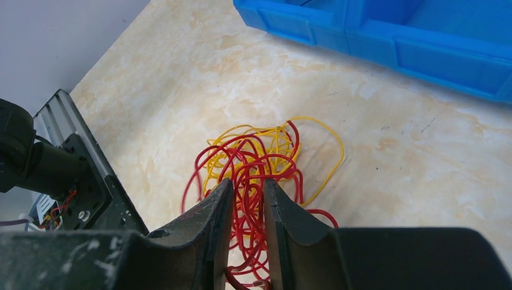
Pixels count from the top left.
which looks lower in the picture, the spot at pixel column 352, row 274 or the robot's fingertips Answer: the spot at pixel column 352, row 274
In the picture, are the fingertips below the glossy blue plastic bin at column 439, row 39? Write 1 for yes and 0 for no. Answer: 1
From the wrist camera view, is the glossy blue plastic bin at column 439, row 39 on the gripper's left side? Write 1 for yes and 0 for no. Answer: 0
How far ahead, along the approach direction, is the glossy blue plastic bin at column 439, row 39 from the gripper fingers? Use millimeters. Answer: 81
